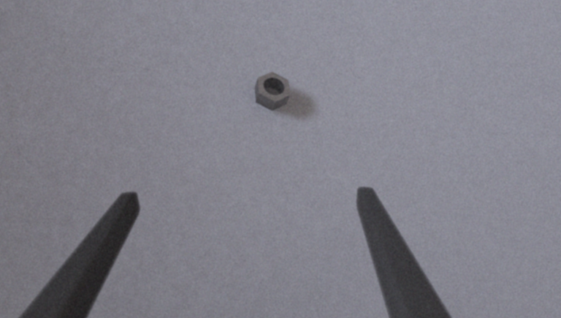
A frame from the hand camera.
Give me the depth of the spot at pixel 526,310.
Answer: Estimated at 20.6 cm.
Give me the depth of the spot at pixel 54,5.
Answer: Estimated at 22.5 cm.
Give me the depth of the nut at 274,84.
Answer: Estimated at 22.9 cm.
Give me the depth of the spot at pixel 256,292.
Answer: Estimated at 18.1 cm.
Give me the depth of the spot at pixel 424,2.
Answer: Estimated at 29.5 cm.
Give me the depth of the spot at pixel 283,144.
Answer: Estimated at 21.7 cm.
